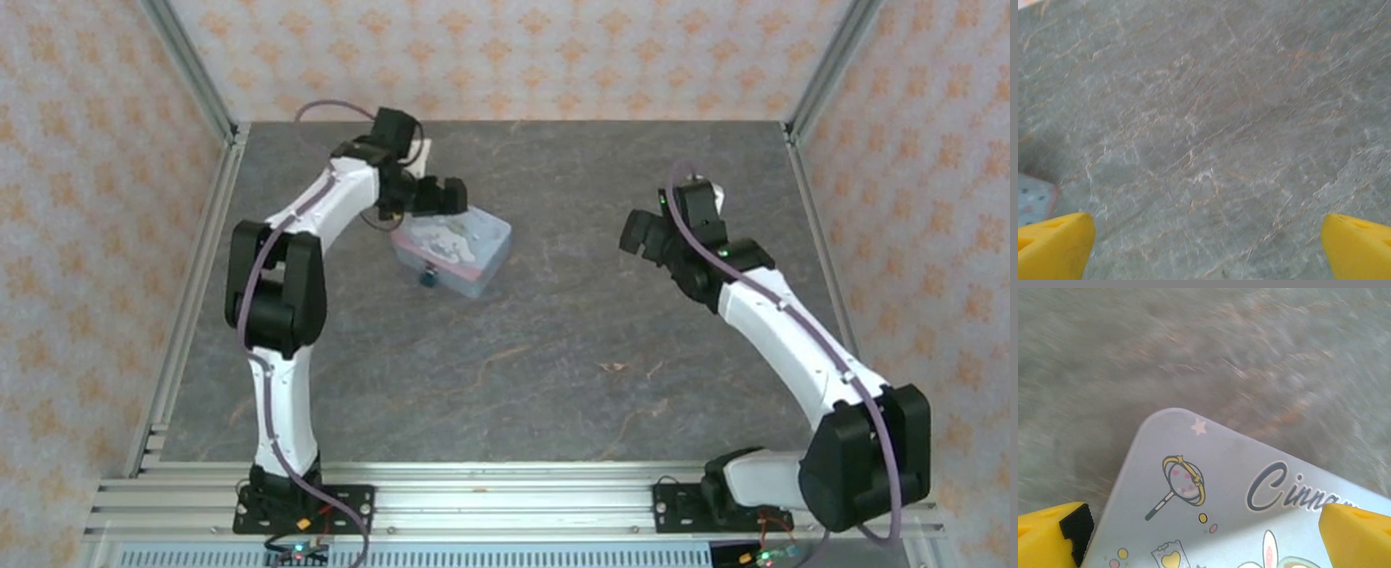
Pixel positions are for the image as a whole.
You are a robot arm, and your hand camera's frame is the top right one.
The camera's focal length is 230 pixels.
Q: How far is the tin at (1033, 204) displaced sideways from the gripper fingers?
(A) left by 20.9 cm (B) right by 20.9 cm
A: A
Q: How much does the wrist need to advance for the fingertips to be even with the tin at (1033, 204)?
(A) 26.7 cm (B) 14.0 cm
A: B
